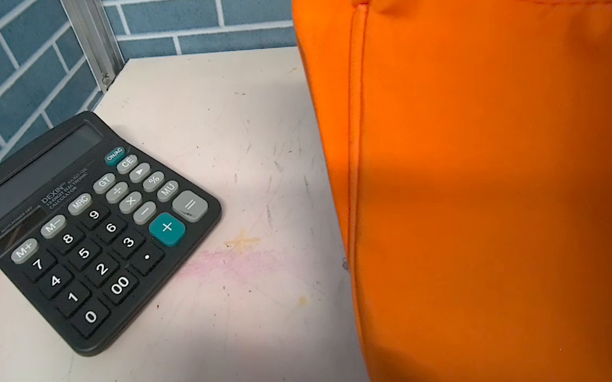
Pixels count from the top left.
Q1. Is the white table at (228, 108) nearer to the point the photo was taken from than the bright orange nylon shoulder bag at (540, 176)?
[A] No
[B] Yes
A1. A

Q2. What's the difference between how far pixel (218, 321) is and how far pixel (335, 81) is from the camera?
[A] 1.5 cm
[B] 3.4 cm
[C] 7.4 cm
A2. B

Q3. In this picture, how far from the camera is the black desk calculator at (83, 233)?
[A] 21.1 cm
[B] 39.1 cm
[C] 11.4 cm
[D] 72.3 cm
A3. A

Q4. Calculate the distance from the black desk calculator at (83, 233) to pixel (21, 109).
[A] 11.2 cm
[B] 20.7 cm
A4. B

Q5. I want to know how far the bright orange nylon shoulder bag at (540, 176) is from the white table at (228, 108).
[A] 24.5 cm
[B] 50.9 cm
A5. A

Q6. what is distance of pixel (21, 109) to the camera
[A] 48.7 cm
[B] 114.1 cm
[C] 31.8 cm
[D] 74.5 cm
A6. C

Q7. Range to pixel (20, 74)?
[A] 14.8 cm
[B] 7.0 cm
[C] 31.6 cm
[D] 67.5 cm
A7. C

